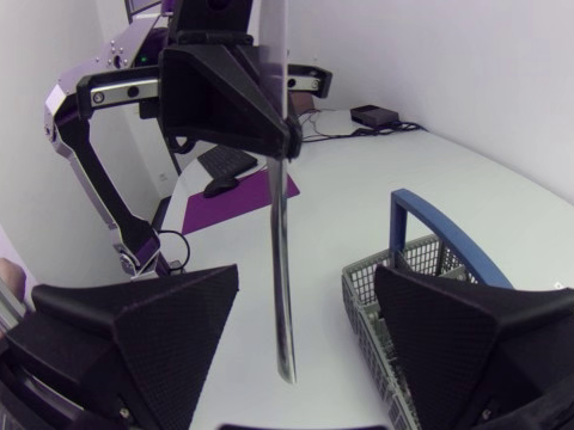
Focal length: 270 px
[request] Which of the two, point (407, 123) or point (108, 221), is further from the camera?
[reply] point (407, 123)
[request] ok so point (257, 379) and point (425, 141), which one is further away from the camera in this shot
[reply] point (425, 141)
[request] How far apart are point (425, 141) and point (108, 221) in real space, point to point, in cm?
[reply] 94.5
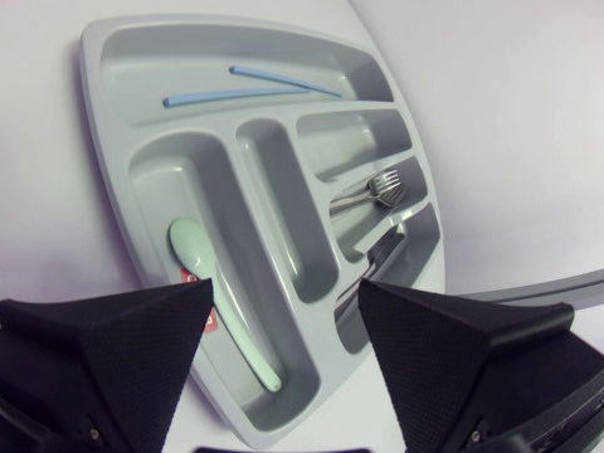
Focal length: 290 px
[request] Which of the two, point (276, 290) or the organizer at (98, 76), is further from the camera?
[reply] point (276, 290)
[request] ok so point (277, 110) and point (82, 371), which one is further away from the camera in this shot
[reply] point (277, 110)
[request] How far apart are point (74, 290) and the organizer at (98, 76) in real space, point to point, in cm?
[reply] 11.3
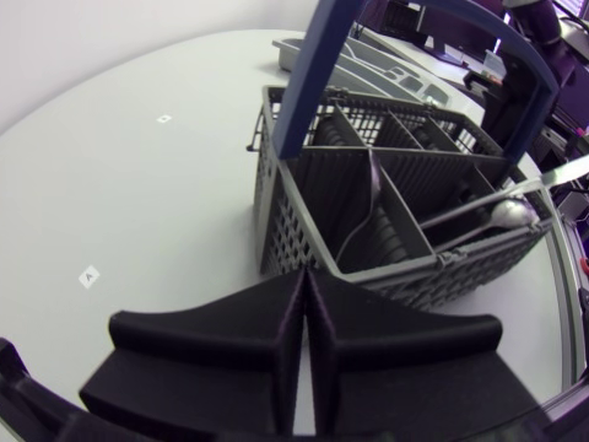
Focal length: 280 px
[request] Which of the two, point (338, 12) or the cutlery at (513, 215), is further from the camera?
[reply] cutlery at (513, 215)
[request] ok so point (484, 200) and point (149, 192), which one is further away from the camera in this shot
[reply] point (149, 192)
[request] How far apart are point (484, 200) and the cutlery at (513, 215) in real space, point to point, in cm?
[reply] 3.0
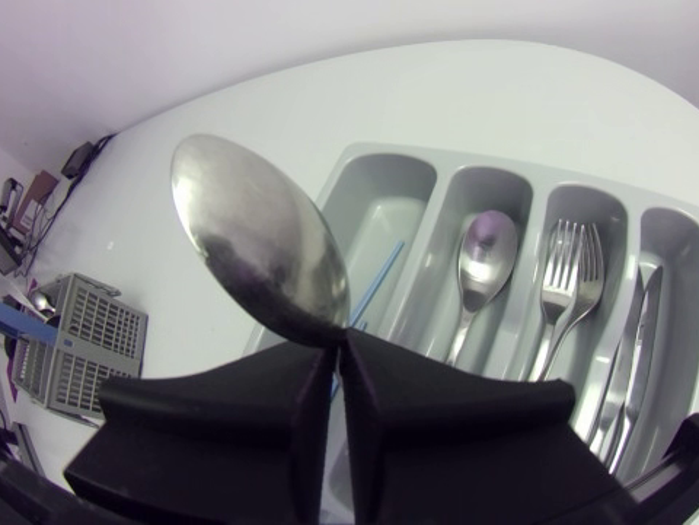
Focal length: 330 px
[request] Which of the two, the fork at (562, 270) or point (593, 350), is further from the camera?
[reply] fork at (562, 270)
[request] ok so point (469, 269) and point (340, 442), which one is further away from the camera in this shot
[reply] point (469, 269)
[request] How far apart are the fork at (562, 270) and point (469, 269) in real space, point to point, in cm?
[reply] 6.9
